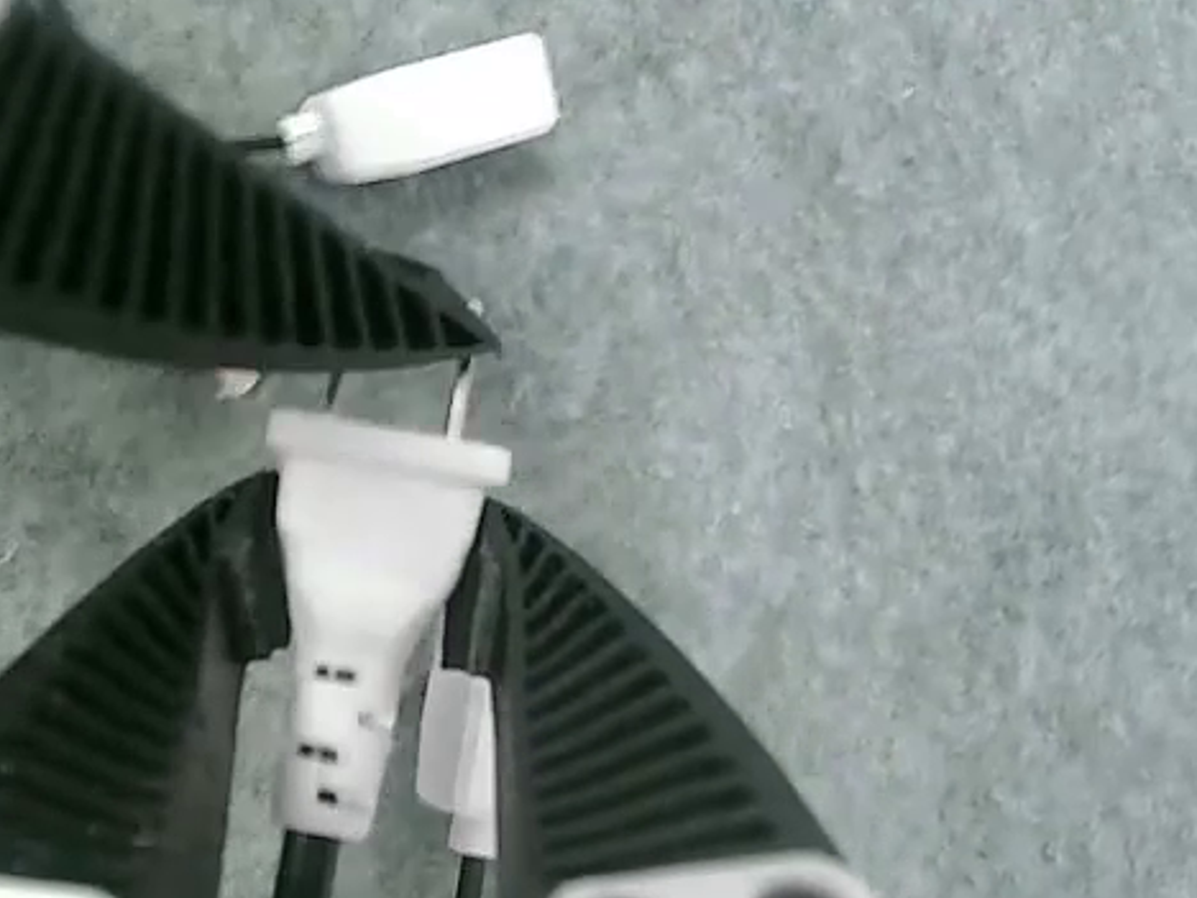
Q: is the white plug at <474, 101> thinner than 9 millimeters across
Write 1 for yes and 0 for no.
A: 0
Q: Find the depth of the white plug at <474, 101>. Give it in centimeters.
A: 24.0 centimeters.
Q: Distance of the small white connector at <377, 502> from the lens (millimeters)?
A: 129 millimeters.
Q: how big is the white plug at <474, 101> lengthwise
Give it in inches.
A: 2.3 inches.
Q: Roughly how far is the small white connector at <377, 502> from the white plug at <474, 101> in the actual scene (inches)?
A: 5.2 inches.
